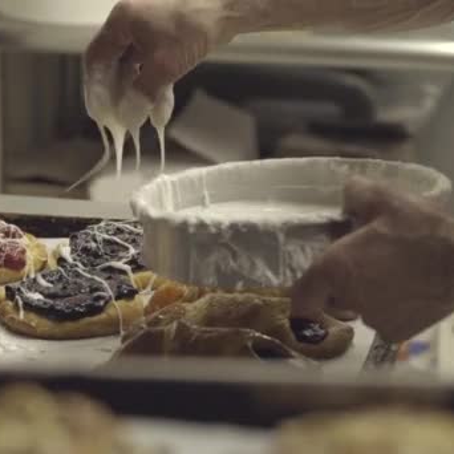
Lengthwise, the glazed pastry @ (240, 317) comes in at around 0.17 m.
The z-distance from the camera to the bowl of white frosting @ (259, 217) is 1.32 m.
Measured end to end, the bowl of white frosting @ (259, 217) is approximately 0.23 m.
